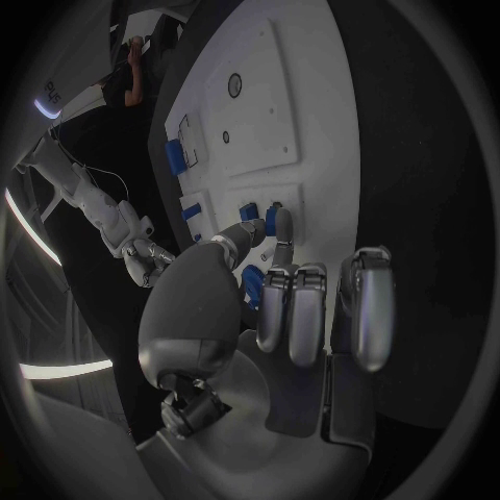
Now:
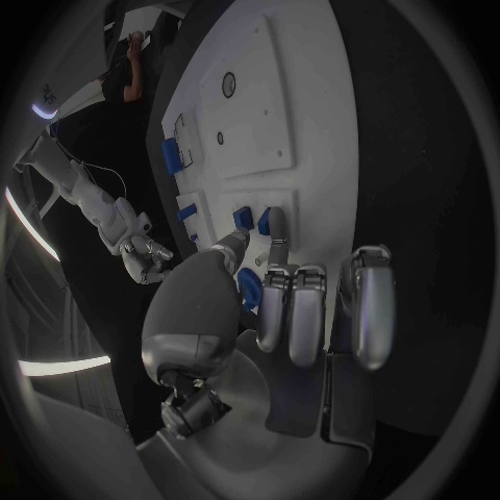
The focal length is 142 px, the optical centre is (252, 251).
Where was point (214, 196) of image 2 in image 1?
[218, 195]
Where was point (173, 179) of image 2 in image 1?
[176, 180]
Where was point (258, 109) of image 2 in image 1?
[264, 108]
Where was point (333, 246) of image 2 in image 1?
[338, 237]
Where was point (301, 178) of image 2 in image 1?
[306, 173]
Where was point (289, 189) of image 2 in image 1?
[294, 183]
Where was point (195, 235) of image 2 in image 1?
[199, 236]
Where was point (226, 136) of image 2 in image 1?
[232, 135]
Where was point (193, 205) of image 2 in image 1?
[197, 205]
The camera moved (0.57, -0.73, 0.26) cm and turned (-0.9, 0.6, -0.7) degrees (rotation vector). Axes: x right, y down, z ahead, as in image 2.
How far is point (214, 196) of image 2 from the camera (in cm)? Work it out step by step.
In image 1: (218, 195)
Lens distortion: too large to triangulate
Estimated depth ~ 22.3 cm
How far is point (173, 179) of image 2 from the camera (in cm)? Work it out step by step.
In image 1: (176, 180)
Lens distortion: too large to triangulate
Estimated depth ~ 35.6 cm
